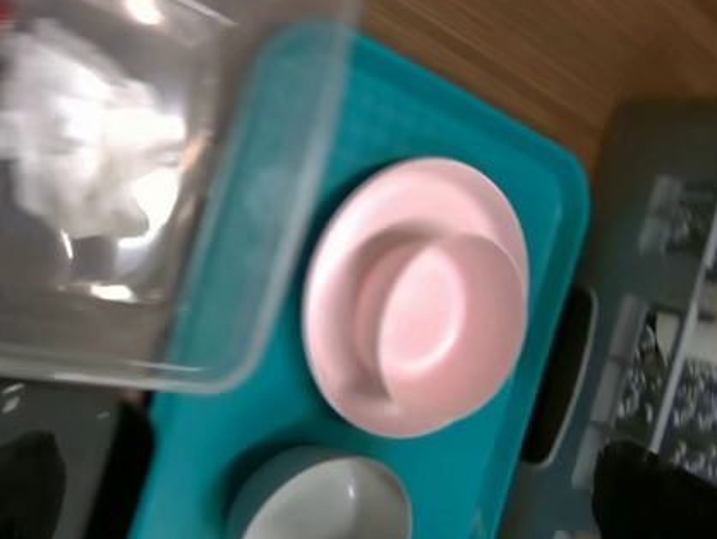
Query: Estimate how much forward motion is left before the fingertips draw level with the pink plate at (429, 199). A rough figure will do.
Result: 28 cm
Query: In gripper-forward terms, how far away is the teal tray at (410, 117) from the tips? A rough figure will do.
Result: 30 cm
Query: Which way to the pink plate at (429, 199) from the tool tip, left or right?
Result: right
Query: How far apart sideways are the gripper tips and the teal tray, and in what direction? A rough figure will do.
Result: right 5 cm
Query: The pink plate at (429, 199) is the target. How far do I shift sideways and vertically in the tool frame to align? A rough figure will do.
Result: right 7 cm / down 5 cm
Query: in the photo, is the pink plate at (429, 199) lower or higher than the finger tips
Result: higher
